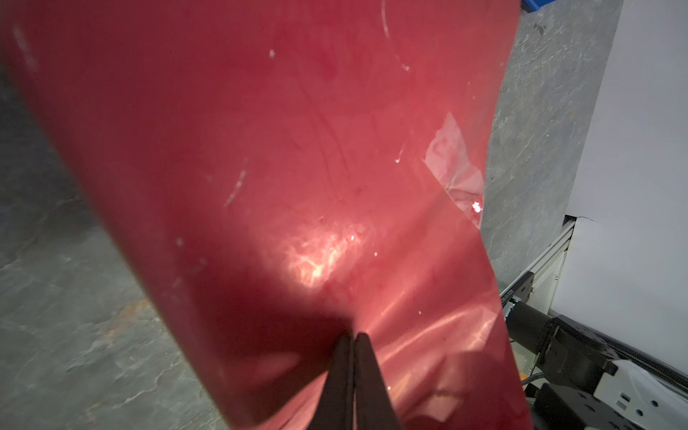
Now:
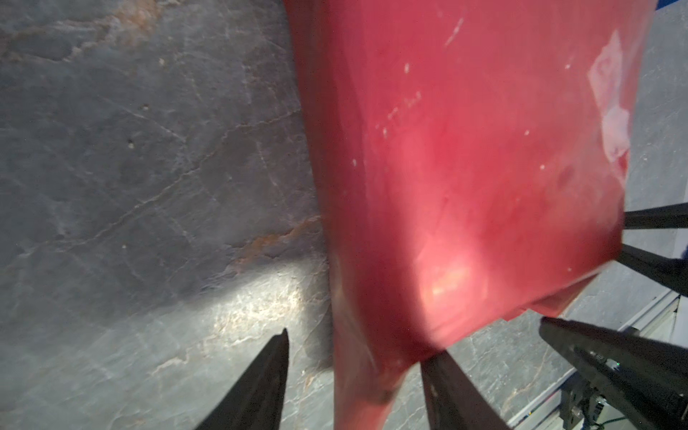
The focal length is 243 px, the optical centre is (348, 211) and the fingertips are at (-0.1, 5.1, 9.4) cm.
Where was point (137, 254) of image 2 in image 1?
out of view
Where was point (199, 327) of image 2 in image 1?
[76, 403]
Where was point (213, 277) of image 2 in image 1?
[79, 357]
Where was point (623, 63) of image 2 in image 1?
[464, 135]
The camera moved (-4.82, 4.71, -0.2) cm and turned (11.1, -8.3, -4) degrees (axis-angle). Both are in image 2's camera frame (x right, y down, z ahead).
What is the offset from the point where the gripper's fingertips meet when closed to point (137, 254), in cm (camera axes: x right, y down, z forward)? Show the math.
Same point in image 1: out of view, so can't triangulate
Depth: about 10.5 cm
Right of the camera = (x - centre x) * depth / focal length = (137 - 348) * 10.5 / 243 = -9.1 cm
Down from the camera = (y - centre y) * depth / focal length = (254 - 211) * 10.5 / 243 = 1.9 cm
From the fingertips = (right, down, depth) - fingertips = (-9.1, 1.9, 10.5) - (-0.1, 5.1, 9.4) = (-9.0, -3.2, 1.1) cm
Would closing now pinch that exact spot? no
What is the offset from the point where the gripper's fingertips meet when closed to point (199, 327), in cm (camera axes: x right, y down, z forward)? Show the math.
Same point in image 1: (76, 403)
Lens distortion: small
With the camera's turn undone = (76, 403) rotated by (-11.1, 8.3, 4) degrees = (95, 434)
Parallax in y = 434 - 327 = 107 px
Pixels from centre = 434 - 211 = 223 px
Depth = (focal length * move down - pixels from centre * move ahead) / parallax = (243 * 4.71 - 223 * (-0.2)) / 107 = (1144.53 - (-44.6)) / 107 = 1189.13 / 107 = 11.1 cm
Right of the camera: about -6.9 cm
Down from the camera: about 4.9 cm
From the fingertips = (right, down, depth) - fingertips = (-6.9, 4.9, 11.1) - (-0.1, 5.1, 9.4) = (-6.8, -0.2, 1.7) cm
Would closing now pinch that exact spot? no
